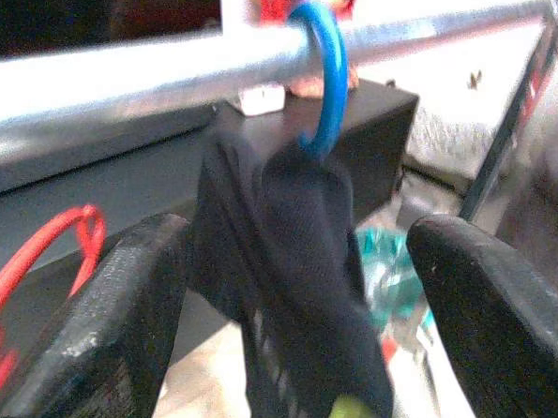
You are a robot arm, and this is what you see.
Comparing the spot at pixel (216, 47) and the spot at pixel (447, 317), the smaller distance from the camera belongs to the spot at pixel (447, 317).
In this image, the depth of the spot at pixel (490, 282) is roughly 6.8 cm.
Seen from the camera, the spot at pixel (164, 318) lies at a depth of 7.6 cm.
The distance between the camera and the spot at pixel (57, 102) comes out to 8.6 cm.
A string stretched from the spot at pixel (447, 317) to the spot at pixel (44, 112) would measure 10.0 cm.
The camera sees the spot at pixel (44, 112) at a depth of 8.5 cm.
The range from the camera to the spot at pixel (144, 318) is 6.7 cm.
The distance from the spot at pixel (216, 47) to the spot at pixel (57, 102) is 4.4 cm.
